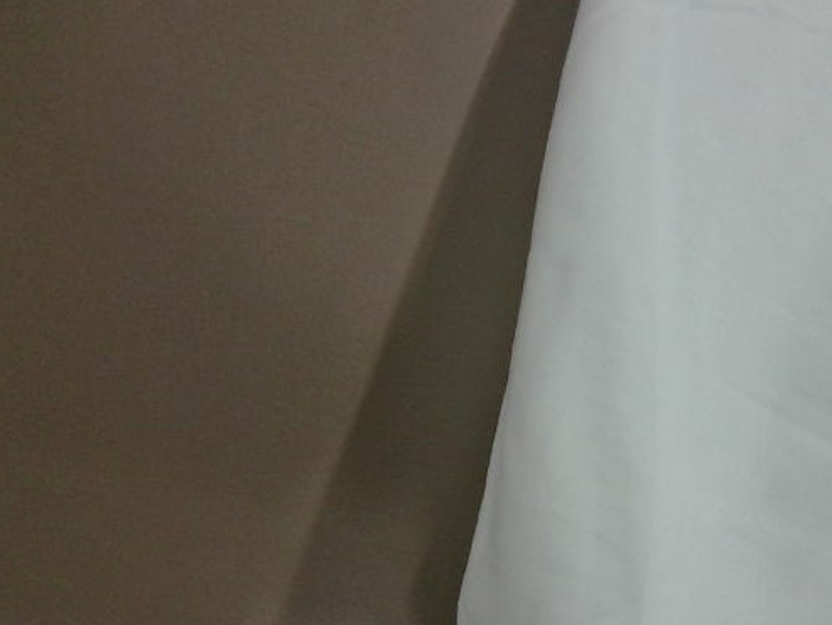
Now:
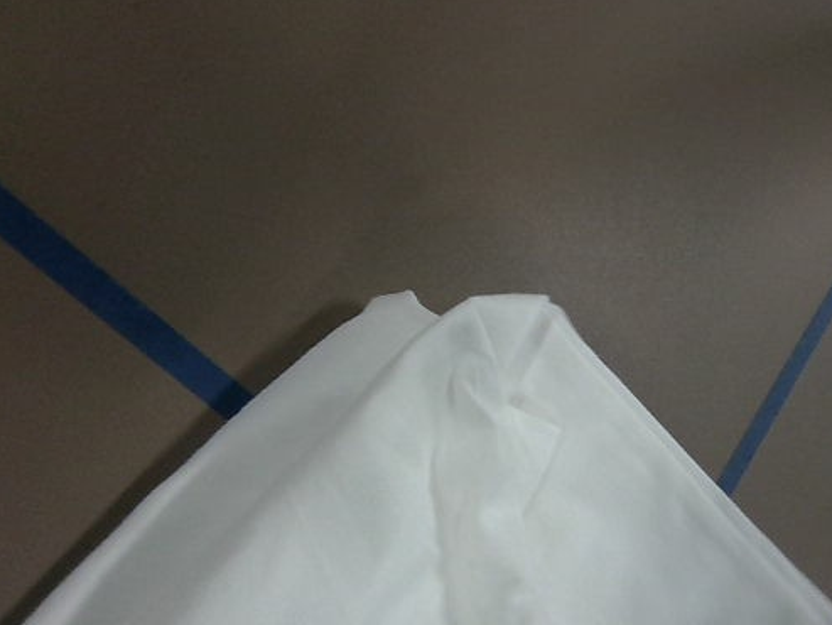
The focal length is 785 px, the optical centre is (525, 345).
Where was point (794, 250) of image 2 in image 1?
out of view
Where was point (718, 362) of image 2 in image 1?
out of view
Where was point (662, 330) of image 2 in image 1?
out of view
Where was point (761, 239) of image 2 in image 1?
out of view
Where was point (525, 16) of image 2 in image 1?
out of view
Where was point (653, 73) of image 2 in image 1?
out of view
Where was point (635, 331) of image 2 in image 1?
out of view
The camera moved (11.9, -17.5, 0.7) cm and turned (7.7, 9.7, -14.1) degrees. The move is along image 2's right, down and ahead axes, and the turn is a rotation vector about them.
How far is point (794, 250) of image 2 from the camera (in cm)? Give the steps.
Same point in image 1: out of view, so can't triangulate
Depth ≈ 34.6 cm
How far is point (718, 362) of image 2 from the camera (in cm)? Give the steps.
Same point in image 1: out of view, so can't triangulate
Depth ≈ 32.2 cm
